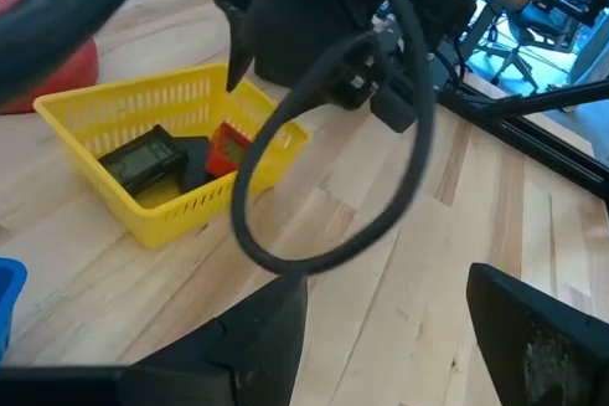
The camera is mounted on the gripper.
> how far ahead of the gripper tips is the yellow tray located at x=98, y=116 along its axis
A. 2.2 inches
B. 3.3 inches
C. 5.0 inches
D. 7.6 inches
D.
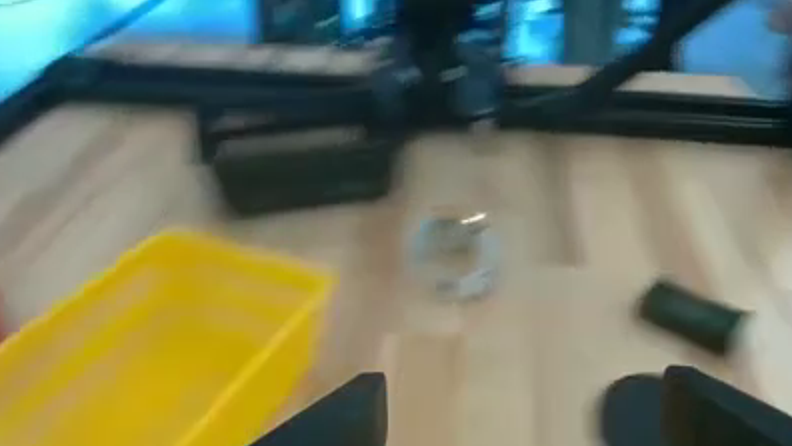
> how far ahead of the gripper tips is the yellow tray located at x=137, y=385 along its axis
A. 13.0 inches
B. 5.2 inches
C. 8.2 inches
C.
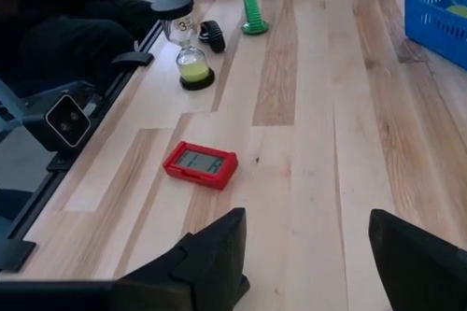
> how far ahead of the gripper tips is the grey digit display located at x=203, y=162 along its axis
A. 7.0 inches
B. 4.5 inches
A.
